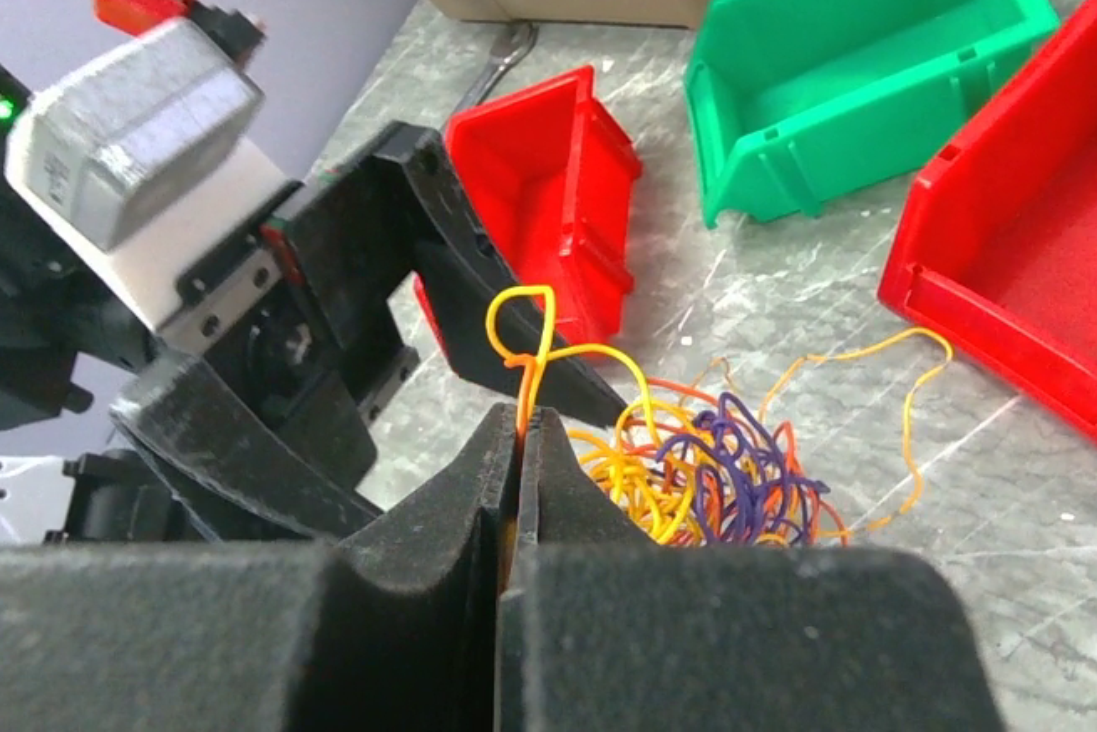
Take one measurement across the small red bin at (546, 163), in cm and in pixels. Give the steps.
Physical size ≈ 16.4 cm
Edge pixels: (512, 94), (620, 310)
Size in pixels = sqrt((620 - 512)^2 + (310 - 94)^2) = 241 px
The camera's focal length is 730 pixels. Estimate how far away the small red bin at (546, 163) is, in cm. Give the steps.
Depth = focal length * physical size / size in pixels = 730 * 16.4 / 241 = 49.7 cm
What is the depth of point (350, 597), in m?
0.04
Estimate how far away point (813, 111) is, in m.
0.35
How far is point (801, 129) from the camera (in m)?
0.35
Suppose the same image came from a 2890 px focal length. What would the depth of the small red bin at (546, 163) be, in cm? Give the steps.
Depth = focal length * physical size / size in pixels = 2890 * 16.4 / 241 = 196.7 cm
